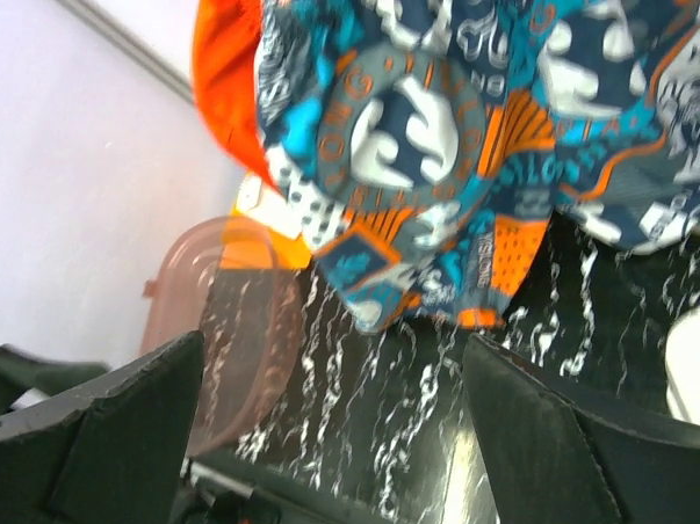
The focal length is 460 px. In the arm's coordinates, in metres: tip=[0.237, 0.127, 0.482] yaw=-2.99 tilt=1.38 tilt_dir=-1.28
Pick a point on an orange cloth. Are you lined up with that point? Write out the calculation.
Orange cloth: at (229, 23)
Going straight down, the gripper lands at: (580, 455)
Gap right in the image ~ -0.108 m
Gap up in the image ~ 0.286 m
Image right, in the arm's axes = (cos(yaw), sin(yaw)) = (cos(-2.99), sin(-2.99)) = (-0.989, -0.151)
Image up, in the arm's axes = (-sin(yaw), cos(yaw)) = (0.151, -0.989)
Move = gap right * image right + gap up * image up = -0.108 * (-0.989, -0.151) + 0.286 * (0.151, -0.989) = (0.150, -0.267) m
Goal = tip + move = (0.237, 0.127) + (0.150, -0.267) = (0.387, -0.140) m
Length of the move = sqrt(0.150**2 + (-0.267)**2) = 0.306 m
Lined up (within 0.02 m)? 0.306 >= 0.02, so no
